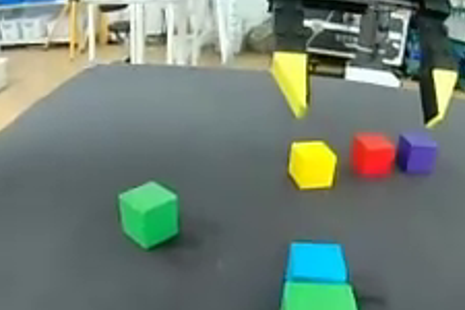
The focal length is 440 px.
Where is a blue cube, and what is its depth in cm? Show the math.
Location: (315, 259)
Opposite edges: (288, 262), (344, 262)
Apparent size = 344 - 288 = 56 px
Physical size: about 3.2 cm
Distance from the camera = focal length * physical size / apparent size = 440 * 3.2 / 56 = 25.1 cm
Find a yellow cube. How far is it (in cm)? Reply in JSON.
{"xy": [308, 156], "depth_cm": 36.9}
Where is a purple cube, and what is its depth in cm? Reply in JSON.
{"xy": [416, 153], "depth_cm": 41.7}
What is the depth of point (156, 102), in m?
0.521
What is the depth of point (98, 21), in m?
3.528
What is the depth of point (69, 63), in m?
3.376
